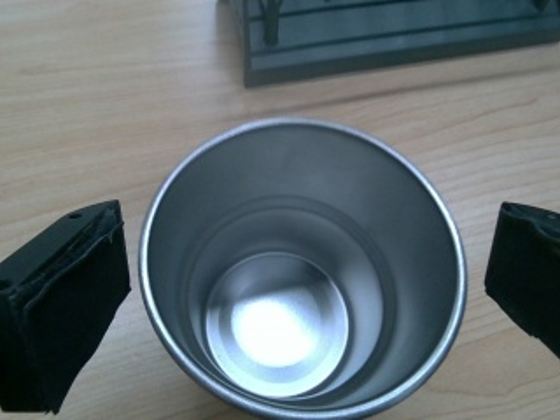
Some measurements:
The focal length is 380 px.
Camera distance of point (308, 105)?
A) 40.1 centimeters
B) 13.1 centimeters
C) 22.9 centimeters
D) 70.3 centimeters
C
